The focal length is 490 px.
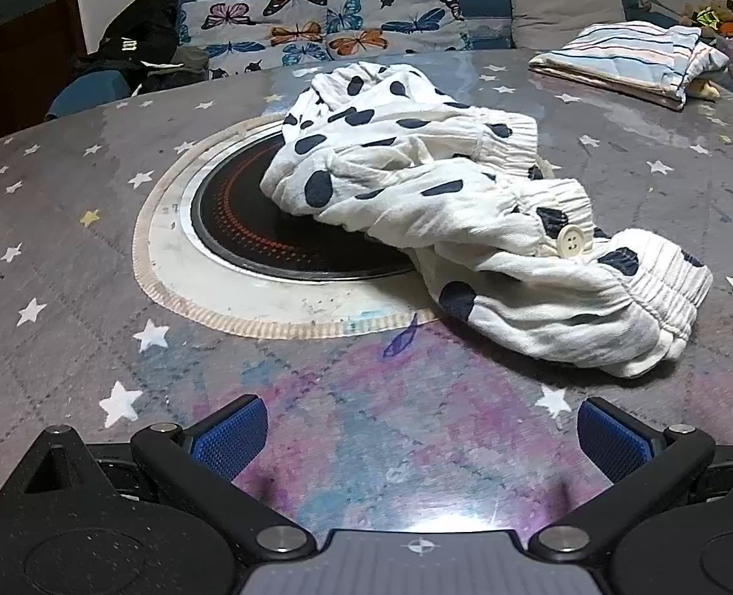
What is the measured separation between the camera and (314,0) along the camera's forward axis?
166.3 centimetres

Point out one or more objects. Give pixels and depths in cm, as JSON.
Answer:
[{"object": "round hob", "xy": [264, 232], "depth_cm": 29.6}, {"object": "crumpled spotted garment", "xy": [453, 208], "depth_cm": 19.7}]

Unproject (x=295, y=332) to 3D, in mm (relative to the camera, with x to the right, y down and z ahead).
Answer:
(-34, 17, 229)

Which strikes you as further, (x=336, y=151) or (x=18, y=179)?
(x=18, y=179)

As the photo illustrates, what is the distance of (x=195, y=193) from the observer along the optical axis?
1.122ft

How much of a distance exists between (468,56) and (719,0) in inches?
77.49

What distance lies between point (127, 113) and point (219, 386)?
47.4cm

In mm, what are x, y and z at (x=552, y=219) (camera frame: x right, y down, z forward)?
(79, -33, 194)

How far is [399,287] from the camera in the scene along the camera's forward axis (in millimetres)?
247

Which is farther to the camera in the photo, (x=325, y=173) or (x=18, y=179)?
(x=18, y=179)

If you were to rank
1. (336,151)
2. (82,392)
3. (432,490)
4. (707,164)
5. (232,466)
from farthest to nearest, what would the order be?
1. (707,164)
2. (336,151)
3. (82,392)
4. (432,490)
5. (232,466)

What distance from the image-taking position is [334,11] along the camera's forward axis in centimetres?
168.6

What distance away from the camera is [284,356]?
21.8 centimetres

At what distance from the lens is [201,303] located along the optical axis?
0.820 feet

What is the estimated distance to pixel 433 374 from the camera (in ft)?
0.667

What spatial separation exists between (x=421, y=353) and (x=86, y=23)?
8.017 feet

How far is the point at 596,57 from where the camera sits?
487 millimetres

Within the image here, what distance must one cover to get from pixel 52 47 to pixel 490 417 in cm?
271.4
